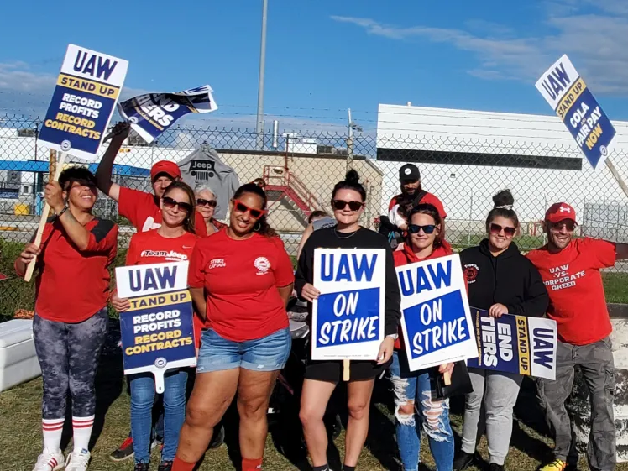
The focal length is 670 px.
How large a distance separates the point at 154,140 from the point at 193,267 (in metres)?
1.48

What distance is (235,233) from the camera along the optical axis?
4121mm

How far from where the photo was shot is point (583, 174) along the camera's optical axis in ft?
90.7

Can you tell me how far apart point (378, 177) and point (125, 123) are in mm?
18022

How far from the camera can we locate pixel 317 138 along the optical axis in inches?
316

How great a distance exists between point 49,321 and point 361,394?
6.82ft

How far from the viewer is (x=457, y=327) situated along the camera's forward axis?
4.23 meters

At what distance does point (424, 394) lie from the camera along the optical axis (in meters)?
4.25

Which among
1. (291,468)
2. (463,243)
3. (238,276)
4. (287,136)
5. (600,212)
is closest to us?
(238,276)

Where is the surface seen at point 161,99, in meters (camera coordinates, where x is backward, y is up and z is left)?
(-5.18, 1.05, 1.17)

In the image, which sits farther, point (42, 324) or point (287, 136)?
point (287, 136)

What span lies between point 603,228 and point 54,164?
1931 cm

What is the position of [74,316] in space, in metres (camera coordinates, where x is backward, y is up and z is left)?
(-4.41, -0.53, 1.56)

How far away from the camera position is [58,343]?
174 inches

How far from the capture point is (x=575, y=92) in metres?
5.00

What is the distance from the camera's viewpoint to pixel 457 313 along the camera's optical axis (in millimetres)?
4250

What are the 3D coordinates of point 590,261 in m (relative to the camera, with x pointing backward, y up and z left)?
(-4.56, -0.18, -1.90)

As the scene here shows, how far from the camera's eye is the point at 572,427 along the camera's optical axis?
501 centimetres

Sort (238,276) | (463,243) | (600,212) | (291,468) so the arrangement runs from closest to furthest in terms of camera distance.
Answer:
(238,276), (291,468), (463,243), (600,212)

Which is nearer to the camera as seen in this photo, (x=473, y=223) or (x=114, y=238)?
(x=114, y=238)

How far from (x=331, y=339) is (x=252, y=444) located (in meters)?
0.86

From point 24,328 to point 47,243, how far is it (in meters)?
2.81

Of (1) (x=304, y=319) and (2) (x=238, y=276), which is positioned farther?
(1) (x=304, y=319)
